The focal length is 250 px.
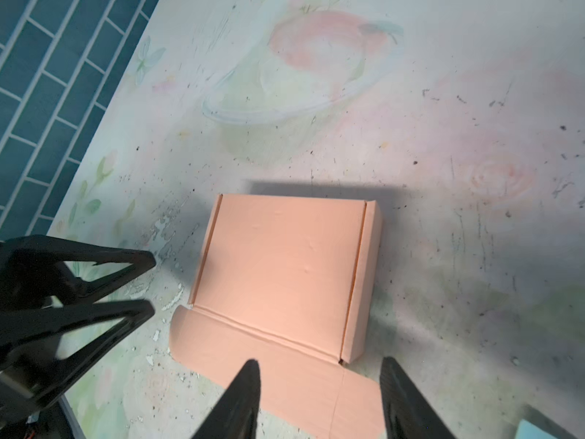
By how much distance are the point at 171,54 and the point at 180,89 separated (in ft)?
0.320

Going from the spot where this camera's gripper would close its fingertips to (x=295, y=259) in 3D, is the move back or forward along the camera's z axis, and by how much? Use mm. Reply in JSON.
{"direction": "forward", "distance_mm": 93}

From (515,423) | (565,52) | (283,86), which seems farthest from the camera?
(283,86)

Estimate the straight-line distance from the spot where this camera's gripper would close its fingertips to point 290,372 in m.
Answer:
0.082

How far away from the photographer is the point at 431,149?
198 mm

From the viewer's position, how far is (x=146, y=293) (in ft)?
1.089

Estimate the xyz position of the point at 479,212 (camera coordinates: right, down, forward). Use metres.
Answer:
(0.136, -0.005, 0.168)

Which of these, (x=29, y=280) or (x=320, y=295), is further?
(x=29, y=280)

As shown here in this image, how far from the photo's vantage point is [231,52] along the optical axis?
0.383 meters

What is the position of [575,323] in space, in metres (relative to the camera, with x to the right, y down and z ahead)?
(0.167, 0.057, 0.127)

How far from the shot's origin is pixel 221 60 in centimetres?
39.2

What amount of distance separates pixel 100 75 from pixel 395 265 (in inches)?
28.02

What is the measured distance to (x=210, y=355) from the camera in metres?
0.200

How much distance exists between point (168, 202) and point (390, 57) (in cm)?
32.0

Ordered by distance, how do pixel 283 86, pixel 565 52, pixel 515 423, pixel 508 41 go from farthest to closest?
1. pixel 283 86
2. pixel 508 41
3. pixel 565 52
4. pixel 515 423

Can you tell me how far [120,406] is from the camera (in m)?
0.300

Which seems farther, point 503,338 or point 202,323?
point 202,323

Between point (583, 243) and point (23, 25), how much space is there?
31.85 inches

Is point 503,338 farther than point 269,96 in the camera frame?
No

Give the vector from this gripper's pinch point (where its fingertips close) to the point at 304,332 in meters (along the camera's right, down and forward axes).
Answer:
(0.001, 0.018, 0.073)

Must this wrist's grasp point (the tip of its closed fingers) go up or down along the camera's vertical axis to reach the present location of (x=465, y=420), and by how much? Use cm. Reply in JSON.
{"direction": "down", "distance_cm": 6.4}

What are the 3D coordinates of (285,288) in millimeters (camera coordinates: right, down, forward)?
(-4, 48, 182)

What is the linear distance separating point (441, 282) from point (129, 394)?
1.167ft

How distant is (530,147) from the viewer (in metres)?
0.163

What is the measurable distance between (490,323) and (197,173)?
343mm

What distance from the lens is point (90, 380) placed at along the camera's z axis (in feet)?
1.118

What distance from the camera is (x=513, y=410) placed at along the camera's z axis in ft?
0.429
